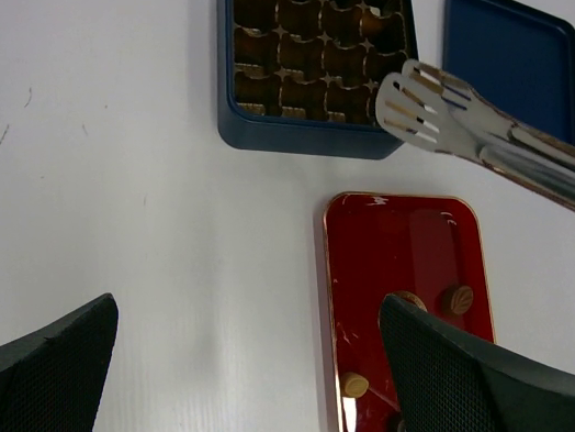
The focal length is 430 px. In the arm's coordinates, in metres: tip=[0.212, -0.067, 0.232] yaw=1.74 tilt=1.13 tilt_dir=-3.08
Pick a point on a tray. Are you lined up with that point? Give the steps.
Tray: pixel (414, 246)
Spot straight below the gripper: (191, 337)
Offset right in the picture ~ 0.214 m
Offset up in the picture ~ 0.089 m
Picture right, in the arm's axes = (cos(yaw), sin(yaw)) = (cos(1.74), sin(1.74)) = (-0.168, 0.986)
Picture up, in the arm's axes = (-sin(yaw), cos(yaw)) = (-0.986, -0.168)
Move = offset right * picture right + offset up * picture up = 0.214 * (-0.168, 0.986) + 0.089 * (-0.986, -0.168) = (-0.124, 0.196) m
New position = tip + move = (0.212, -0.067) + (-0.124, 0.196) = (0.088, 0.129) m
Length of the move = sqrt((-0.124)**2 + 0.196**2) = 0.232 m
Lined up (within 0.02 m)? 0.232 >= 0.02, so no
